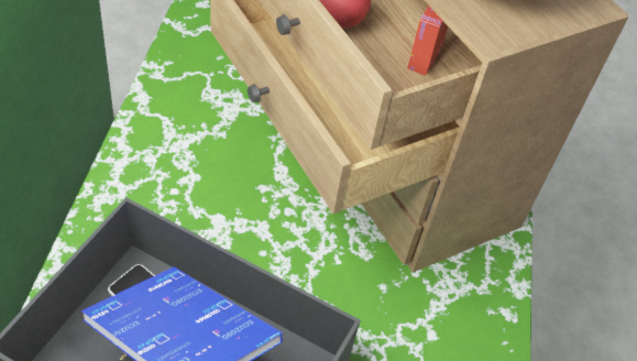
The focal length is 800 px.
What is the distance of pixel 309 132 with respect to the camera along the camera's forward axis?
1.07 m

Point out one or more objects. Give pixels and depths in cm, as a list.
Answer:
- box (427, 42): 106.7 cm
- book (182, 331): 103.2 cm

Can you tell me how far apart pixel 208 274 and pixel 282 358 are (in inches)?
6.71

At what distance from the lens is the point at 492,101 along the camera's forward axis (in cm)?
104.5

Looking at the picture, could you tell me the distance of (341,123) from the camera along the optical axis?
1192 mm

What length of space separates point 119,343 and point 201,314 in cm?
11.4

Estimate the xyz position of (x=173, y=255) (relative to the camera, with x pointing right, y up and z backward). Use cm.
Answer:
(-22.7, -11.8, -125.0)

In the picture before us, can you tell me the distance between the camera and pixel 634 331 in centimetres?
201.7

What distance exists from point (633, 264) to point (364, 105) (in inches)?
56.33

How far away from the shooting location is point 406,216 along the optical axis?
1.26 meters

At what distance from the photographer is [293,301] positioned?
3.815 feet

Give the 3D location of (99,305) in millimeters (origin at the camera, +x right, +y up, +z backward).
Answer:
(-298, -170, -1084)

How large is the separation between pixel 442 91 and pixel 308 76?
1.004 ft

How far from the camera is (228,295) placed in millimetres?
1249

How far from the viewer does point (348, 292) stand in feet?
4.22
